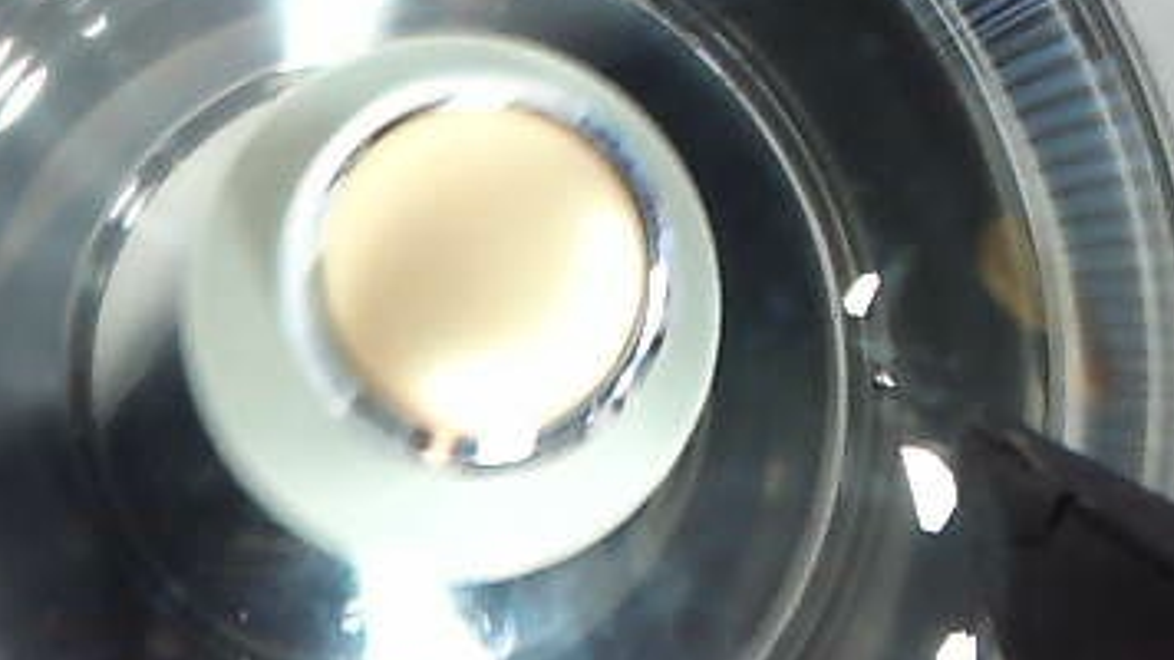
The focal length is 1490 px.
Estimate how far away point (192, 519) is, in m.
0.307
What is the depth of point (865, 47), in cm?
28.1
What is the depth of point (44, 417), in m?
0.300
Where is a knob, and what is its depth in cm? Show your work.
Pixel: (476, 295)
Edges: (364, 153), (595, 384)
Apparent size = √((595 - 364)² + (384 - 153)²) = 327 px
Actual size ≈ 3.8 cm
Distance from the camera = focal length · actual size / apparent size = 1490 · 3.8 / 327 = 17.3 cm
